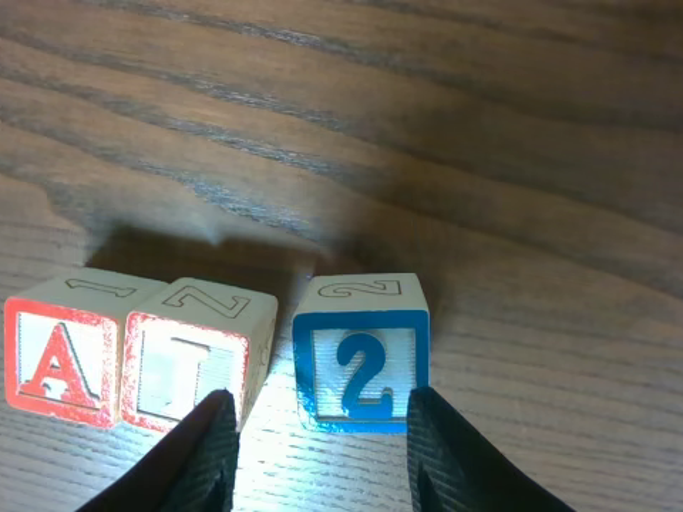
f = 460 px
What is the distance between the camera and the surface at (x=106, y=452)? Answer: 14.7 cm
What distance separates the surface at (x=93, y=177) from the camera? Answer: 12.8 cm
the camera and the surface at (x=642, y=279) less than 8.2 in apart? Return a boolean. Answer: true
